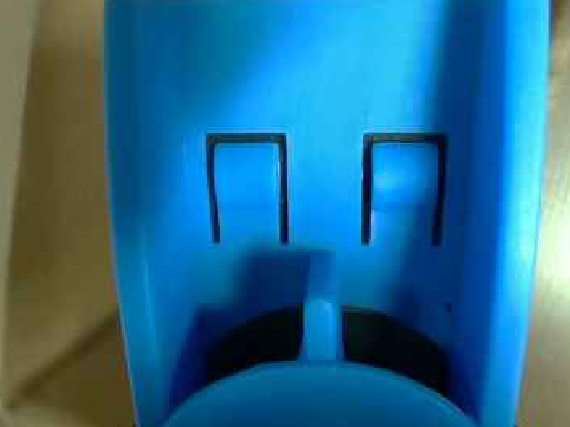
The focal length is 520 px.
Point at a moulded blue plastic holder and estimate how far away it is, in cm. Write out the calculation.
Location: (326, 114)
Edges: (116, 261), (533, 261)
Size in the image = 533 − 116 = 417 px
True size ≈ 5.2 cm
Distance from the camera = focal length × true size ÷ size in the image = 520 × 5.2 ÷ 417 = 6.5 cm
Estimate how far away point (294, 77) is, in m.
0.07
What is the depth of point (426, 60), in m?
0.07
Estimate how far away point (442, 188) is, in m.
0.07
